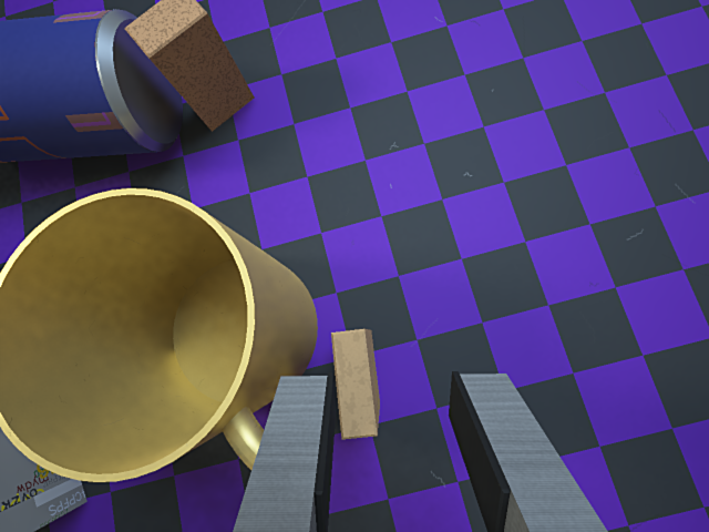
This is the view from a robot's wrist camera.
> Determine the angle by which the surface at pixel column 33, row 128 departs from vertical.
27°.
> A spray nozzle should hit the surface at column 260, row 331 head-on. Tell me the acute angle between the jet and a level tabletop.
0°.
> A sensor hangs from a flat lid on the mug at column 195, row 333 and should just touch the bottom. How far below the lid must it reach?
94 mm.
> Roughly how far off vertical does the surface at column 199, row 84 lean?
0°.
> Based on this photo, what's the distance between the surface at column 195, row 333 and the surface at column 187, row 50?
138 mm.
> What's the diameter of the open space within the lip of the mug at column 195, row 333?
77 mm.
